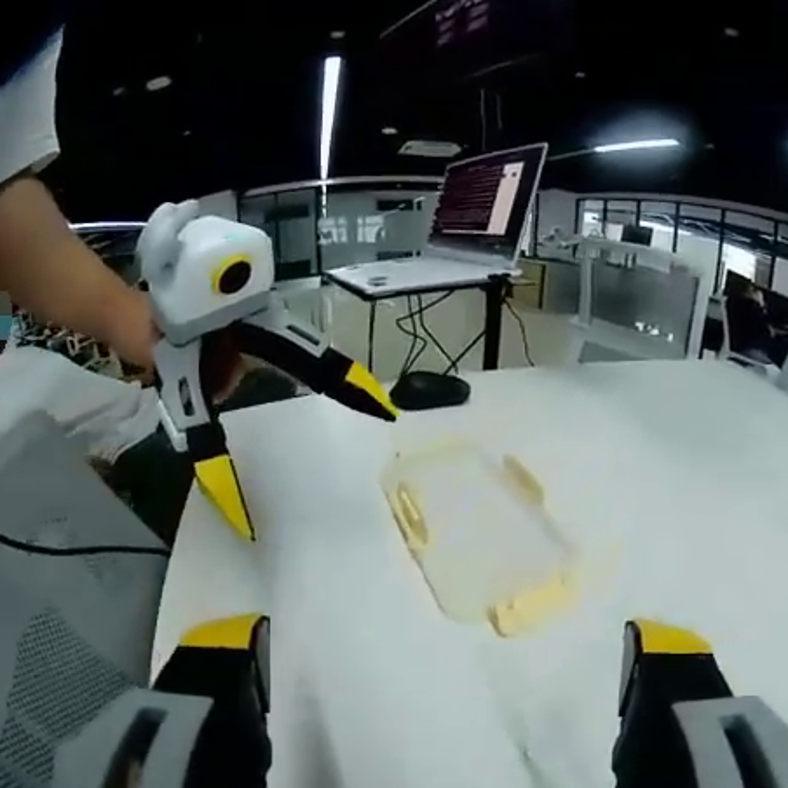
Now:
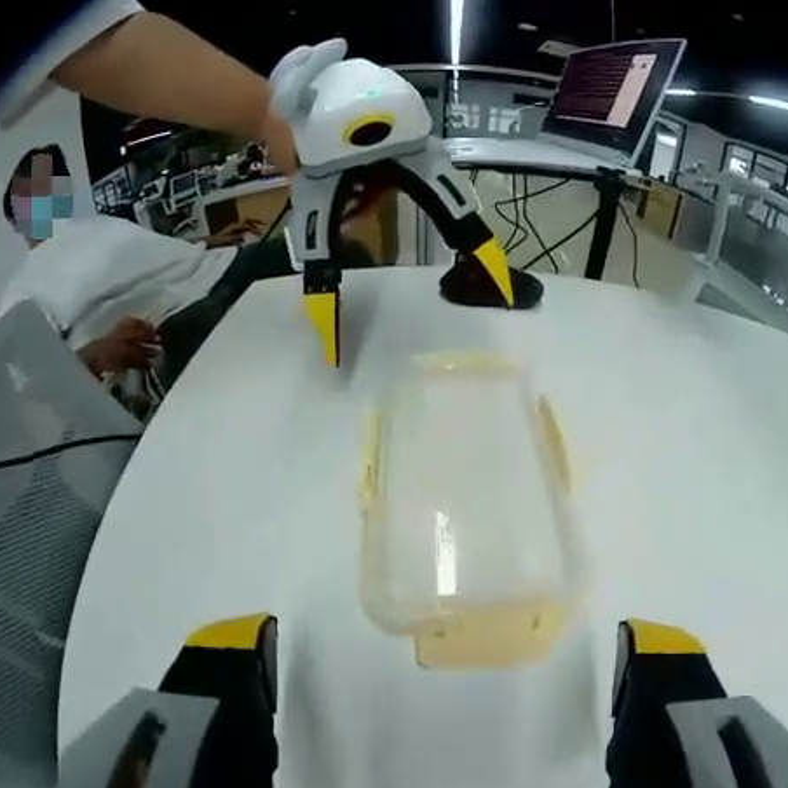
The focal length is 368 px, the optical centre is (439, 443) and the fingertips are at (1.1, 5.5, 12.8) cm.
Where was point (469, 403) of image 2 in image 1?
[452, 474]
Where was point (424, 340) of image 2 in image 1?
[396, 440]
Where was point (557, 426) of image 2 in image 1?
[525, 470]
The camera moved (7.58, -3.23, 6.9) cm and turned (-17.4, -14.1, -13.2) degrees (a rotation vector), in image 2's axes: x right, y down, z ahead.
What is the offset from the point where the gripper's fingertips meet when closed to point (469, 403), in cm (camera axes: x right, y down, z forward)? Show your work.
Same point in image 1: (452, 474)
Lens distortion: small
Corrected for the turn = (452, 474) rotated by (17.4, 14.1, 13.2) degrees = (552, 374)
Shift in x = 552 - 469 = 83 px
Pixels from centre = 552 - 439 = 113 px
Depth = (focal length · move right - pixels from centre · move ahead) / shift = (368 · 7.58 - 113 · 6.9) / 83 = (2789.44 - 779.7) / 83 = 2009.74 / 83 = 24.2 cm
Right of the camera = (x - centre x) · depth / focal length = (469 - 439) · 24.2 / 368 = 2.0 cm
Down from the camera = (y - centre y) · depth / focal length = (403 - 443) · 24.2 / 368 = -2.6 cm
Offset = (right, down, depth) - fingertips = (2.0, -2.6, 24.2) - (1.1, 5.5, 12.8) = (0.9, -8.1, 11.4) cm
Between the fingers? no
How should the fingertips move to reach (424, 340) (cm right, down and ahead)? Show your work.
Same point in image 1: (396, 440)
Lens distortion: small
Corrected for the turn = (396, 440) rotated by (17.4, 14.1, 13.2) degrees = (503, 325)
Shift in x = 503 - 424 = 79 px
Pixels from centre = 503 - 439 = 64 px
Depth = (focal length · move right - pixels from centre · move ahead) / shift = (368 · 7.58 - 64 · 6.9) / 79 = (2789.44 - 441.6) / 79 = 2347.84 / 79 = 29.7 cm
Right of the camera ≈ -1.2 cm
Down from the camera ≈ -8.5 cm
Offset = (right, down, depth) - fingertips = (-1.2, -8.5, 29.7) - (1.1, 5.5, 12.8) = (-2.3, -14.0, 16.9) cm
Between the fingers? no
